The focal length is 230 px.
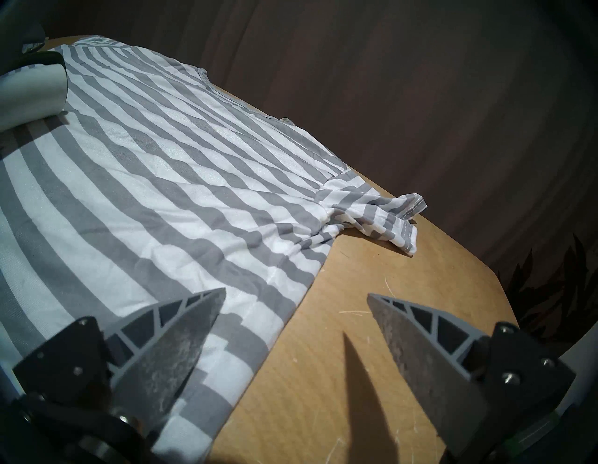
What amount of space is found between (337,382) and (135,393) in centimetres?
9.8

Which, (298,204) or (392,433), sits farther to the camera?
(298,204)

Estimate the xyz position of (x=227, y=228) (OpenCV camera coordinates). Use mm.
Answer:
(-45, -1, 149)

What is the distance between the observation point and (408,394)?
0.126m

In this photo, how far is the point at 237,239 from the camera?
0.144m

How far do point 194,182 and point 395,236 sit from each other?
0.702ft

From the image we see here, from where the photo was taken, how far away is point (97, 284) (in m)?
0.090

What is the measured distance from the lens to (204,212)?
0.493 ft

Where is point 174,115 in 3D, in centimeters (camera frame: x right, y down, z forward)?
(-13.9, -13.2, 24.3)

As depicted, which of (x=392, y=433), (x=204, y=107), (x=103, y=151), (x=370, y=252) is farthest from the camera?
(x=204, y=107)

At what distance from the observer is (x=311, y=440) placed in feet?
0.287

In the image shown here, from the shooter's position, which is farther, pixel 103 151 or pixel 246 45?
pixel 246 45

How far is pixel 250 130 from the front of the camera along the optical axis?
0.310 meters

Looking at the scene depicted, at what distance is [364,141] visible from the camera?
93.3cm

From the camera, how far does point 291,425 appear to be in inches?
3.52

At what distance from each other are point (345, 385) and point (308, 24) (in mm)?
1118

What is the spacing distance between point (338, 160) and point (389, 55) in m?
0.731

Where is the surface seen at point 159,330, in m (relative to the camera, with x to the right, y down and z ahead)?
(-0.043, 0.032, 0.068)

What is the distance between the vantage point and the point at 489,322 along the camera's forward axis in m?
0.245

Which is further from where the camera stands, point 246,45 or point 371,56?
point 246,45

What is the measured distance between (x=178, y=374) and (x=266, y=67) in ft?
3.700

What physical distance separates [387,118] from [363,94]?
13.9 centimetres

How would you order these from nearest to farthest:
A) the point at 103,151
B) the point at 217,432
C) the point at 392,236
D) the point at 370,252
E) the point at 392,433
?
the point at 217,432, the point at 392,433, the point at 103,151, the point at 370,252, the point at 392,236
